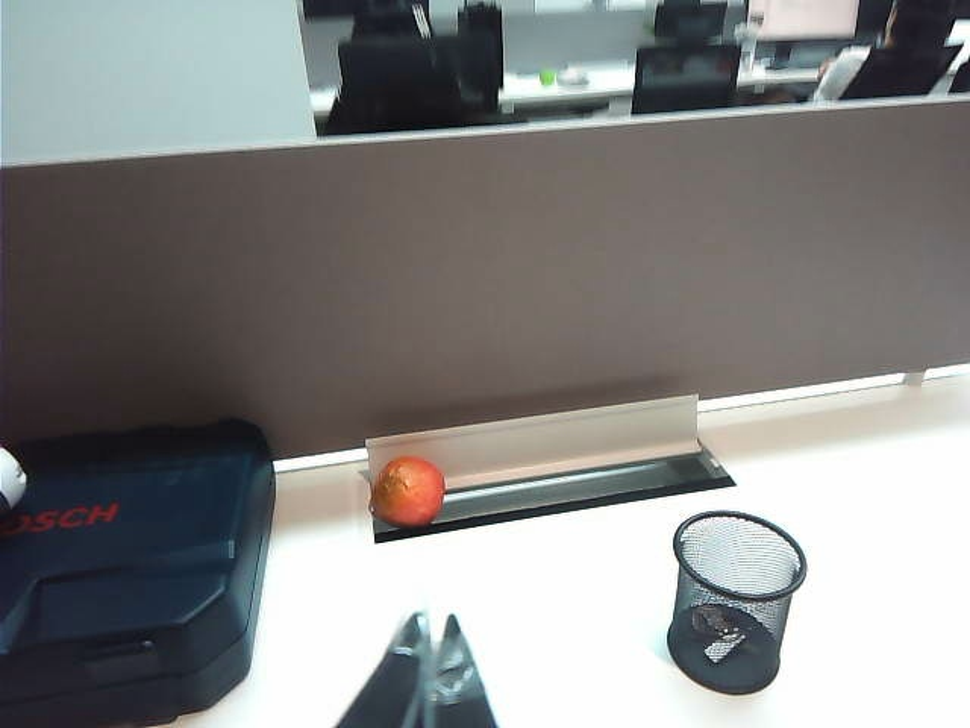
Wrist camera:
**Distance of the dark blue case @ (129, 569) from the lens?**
50.8 centimetres

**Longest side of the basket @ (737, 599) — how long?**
13.0 centimetres

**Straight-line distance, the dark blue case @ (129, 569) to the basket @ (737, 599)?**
43.3 centimetres

